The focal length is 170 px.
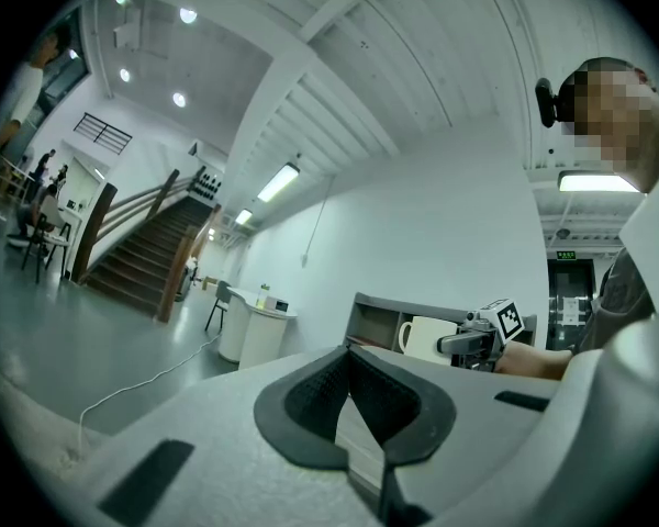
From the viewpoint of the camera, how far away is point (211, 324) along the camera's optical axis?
7.718ft

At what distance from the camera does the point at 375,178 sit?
1.474 meters

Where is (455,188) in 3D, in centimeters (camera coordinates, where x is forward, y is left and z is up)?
(84.1, -79.5, 48.6)

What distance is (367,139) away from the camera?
148.5 cm

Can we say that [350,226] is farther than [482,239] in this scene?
Yes

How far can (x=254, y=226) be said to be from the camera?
15.591 feet

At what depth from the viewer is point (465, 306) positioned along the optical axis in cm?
63.0

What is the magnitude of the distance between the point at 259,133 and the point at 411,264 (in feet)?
6.823

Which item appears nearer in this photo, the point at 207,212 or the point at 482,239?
the point at 482,239

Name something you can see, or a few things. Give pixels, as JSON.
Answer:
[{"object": "cup", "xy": [429, 339]}]

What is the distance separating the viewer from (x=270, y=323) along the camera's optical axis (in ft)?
3.869

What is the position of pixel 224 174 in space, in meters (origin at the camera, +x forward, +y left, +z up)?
(2.378, 1.784, 1.501)

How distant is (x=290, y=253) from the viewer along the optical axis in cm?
224.2

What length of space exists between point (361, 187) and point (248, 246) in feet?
13.444

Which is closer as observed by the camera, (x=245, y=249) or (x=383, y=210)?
(x=383, y=210)

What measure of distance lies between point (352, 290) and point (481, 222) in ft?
3.070

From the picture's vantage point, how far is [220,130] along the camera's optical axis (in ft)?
13.709

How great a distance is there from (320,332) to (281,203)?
113.30 inches
